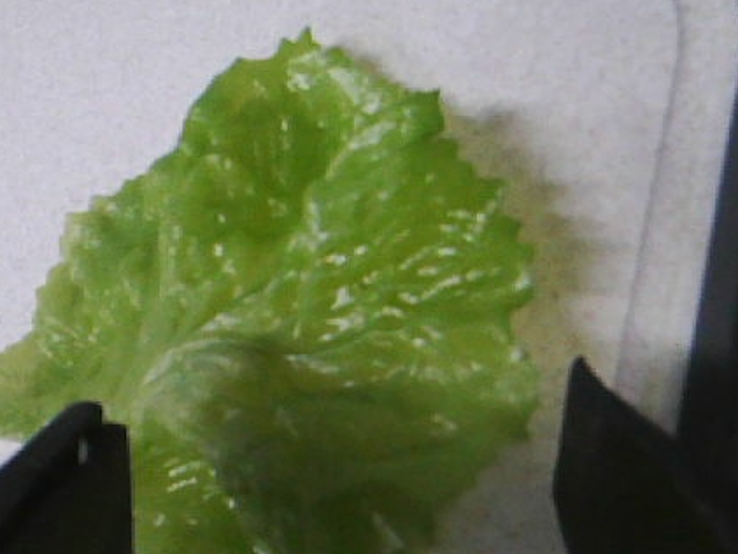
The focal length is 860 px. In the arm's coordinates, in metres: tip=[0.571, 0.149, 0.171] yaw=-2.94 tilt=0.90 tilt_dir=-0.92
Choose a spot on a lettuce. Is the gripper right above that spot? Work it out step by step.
Lettuce: at (291, 330)
Spot straight below the gripper: (412, 478)
Offset right in the picture: about -0.017 m
Offset up in the picture: about 0.024 m
Picture right, in the arm's axes = (cos(yaw), sin(yaw)) = (cos(-2.94), sin(-2.94)) = (-0.980, -0.200)
Picture up, in the arm's axes = (-sin(yaw), cos(yaw)) = (0.200, -0.980)
Move = offset right * picture right + offset up * picture up = -0.017 * (-0.980, -0.200) + 0.024 * (0.200, -0.980) = (0.021, -0.020) m
Goal = tip + move = (0.571, 0.149) + (0.021, -0.020) = (0.592, 0.129) m
Length of the move = sqrt(0.021^2 + (-0.020)^2) = 0.029 m
Lined up (within 0.02 m)? 0.029 >= 0.02, so no
